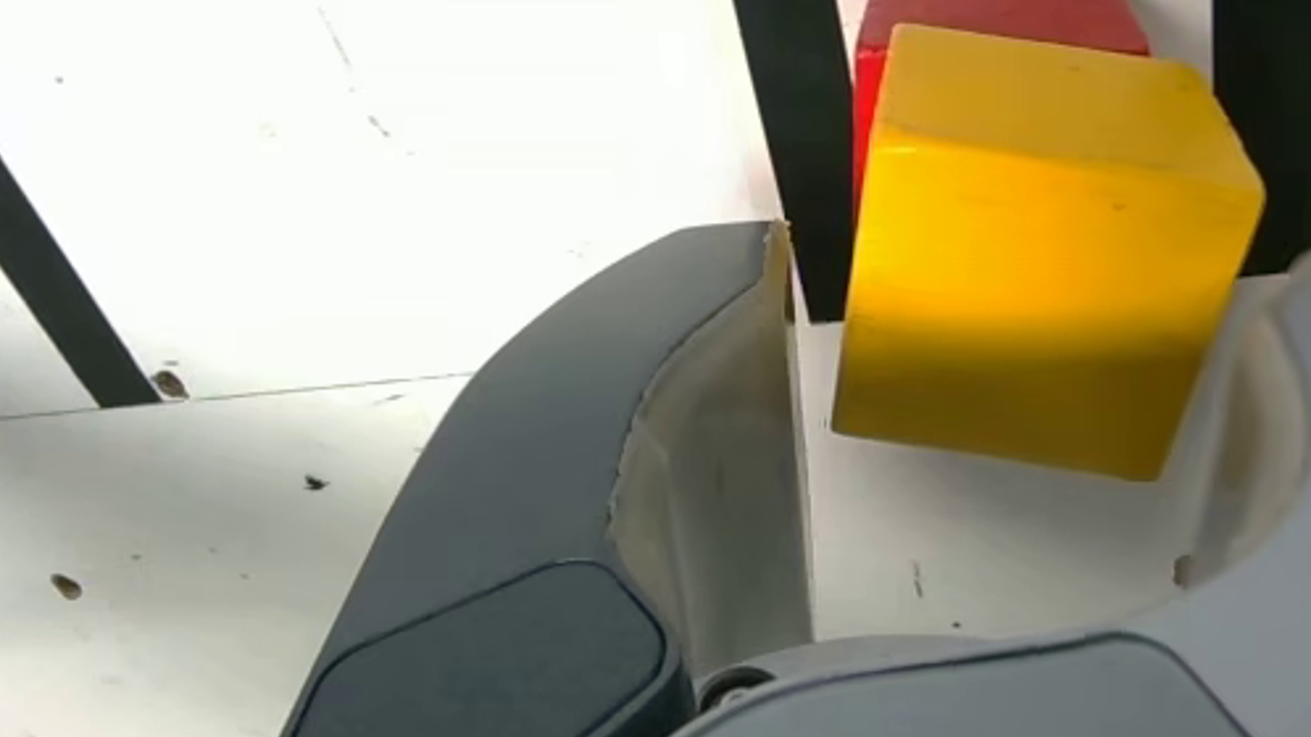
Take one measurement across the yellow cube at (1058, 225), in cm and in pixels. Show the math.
Actual size ≈ 5.1 cm
Edge pixels: (1022, 458), (1086, 50)
Size in the image = √((1086 − 1022)² + (458 − 50)²) = 413 px
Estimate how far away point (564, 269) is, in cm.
21.8
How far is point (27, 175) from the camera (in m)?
0.226
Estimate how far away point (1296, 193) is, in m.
0.184
